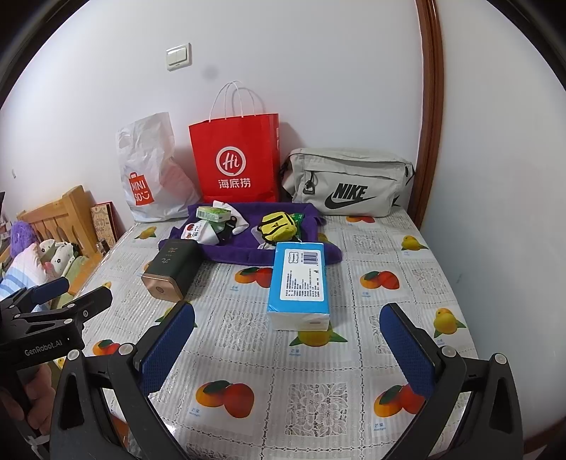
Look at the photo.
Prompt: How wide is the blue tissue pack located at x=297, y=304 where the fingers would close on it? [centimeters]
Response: 8.6 cm

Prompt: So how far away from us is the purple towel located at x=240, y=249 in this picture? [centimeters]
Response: 43.2 cm

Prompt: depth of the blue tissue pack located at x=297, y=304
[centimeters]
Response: 29.9 cm

